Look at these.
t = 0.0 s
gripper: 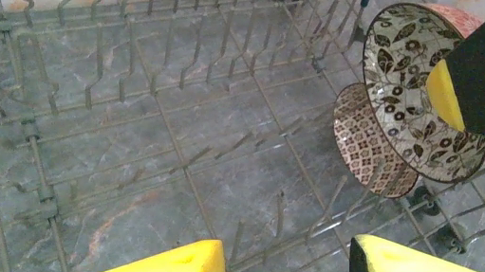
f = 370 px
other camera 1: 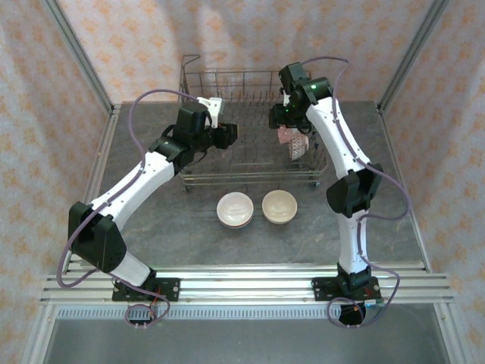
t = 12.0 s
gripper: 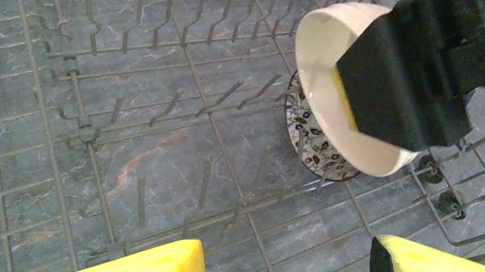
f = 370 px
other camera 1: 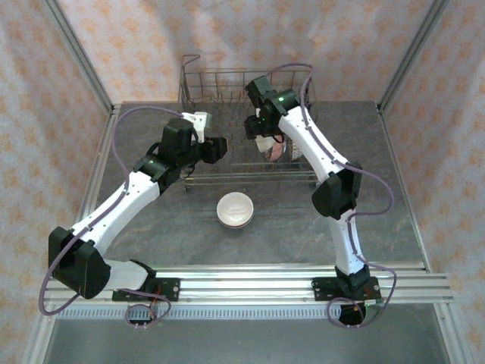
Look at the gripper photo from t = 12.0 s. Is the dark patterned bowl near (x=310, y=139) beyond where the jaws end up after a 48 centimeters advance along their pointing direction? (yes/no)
No.
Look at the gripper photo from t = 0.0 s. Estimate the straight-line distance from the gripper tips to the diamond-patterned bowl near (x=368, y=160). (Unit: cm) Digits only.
31.4
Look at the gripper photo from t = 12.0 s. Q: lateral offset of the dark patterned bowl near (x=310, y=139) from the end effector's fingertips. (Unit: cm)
2.4 to the right
